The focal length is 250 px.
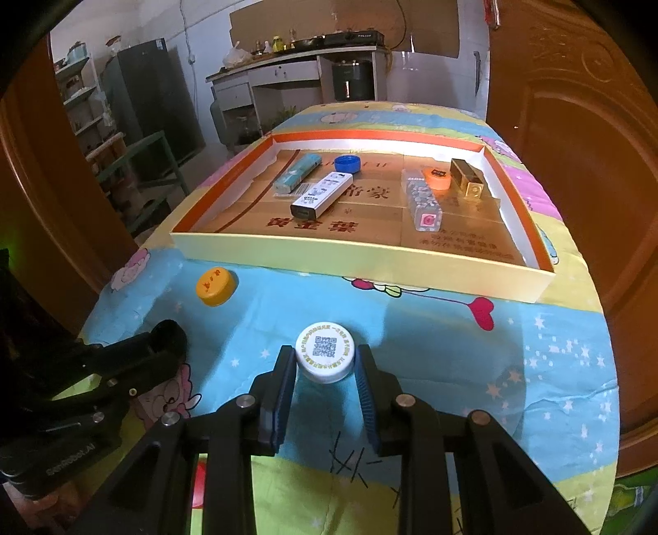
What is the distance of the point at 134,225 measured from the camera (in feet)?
3.831

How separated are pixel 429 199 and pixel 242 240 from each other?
0.478 feet

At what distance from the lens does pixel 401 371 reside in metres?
0.129

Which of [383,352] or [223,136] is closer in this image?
[383,352]

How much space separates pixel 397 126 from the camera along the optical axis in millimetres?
376

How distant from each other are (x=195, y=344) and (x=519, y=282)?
221mm

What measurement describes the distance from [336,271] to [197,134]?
296.0 centimetres

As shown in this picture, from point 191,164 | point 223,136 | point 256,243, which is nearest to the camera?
point 256,243

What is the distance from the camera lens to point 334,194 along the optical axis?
218 mm

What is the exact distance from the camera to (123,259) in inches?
9.28

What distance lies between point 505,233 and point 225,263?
0.243 metres

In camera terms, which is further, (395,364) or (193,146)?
(193,146)

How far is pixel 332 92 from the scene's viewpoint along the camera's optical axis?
1253 millimetres

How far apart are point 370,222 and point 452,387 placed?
0.138 m

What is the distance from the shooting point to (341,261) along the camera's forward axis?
0.161 meters

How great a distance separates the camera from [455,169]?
0.763 feet

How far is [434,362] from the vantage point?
128mm

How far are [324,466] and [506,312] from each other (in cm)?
14.7

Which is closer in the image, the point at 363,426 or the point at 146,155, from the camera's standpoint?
the point at 363,426

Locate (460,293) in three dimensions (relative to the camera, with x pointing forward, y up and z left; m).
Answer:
(0.153, -0.004, -0.090)

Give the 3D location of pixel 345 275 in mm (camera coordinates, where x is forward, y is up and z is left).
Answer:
(172, 8, -13)

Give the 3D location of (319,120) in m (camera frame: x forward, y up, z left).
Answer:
(0.465, 0.365, 0.015)

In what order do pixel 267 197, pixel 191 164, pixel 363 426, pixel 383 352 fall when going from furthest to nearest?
pixel 191 164 > pixel 267 197 > pixel 383 352 > pixel 363 426
